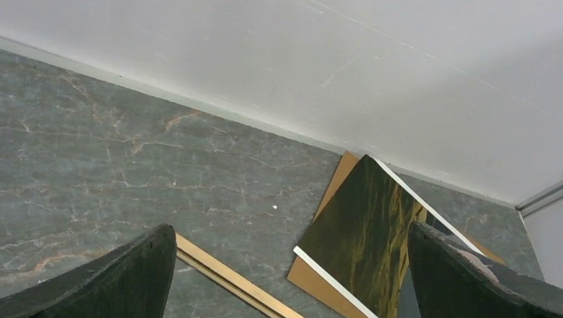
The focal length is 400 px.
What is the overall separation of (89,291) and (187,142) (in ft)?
1.826

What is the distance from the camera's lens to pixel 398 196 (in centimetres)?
76.2

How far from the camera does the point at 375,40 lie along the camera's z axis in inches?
23.91

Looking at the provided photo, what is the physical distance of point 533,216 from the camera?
933mm

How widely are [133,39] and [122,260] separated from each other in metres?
0.572

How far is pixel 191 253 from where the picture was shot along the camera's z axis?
512mm

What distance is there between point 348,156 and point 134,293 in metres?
0.680

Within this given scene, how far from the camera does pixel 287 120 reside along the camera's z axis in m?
0.735

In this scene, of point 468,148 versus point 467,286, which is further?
point 468,148

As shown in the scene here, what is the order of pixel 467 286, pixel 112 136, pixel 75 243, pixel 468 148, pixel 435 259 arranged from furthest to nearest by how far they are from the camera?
pixel 468 148, pixel 112 136, pixel 75 243, pixel 435 259, pixel 467 286

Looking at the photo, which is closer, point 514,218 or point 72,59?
point 72,59

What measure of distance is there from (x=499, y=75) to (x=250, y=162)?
0.433 meters

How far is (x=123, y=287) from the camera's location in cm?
10.1

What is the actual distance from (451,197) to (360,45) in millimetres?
416

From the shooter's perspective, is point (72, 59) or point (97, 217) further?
point (72, 59)

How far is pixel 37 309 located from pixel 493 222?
0.944 m

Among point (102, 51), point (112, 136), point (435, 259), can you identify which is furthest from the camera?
point (102, 51)

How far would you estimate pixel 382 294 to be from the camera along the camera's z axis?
0.619m

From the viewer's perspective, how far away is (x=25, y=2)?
567 millimetres

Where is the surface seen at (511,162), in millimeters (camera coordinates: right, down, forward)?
(486, 8, 828)

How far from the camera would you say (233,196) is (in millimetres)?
610

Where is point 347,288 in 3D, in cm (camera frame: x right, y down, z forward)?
(10.1, 19.8, 59.8)

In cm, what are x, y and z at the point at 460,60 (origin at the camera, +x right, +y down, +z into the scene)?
(28.3, -15.5, 63.2)
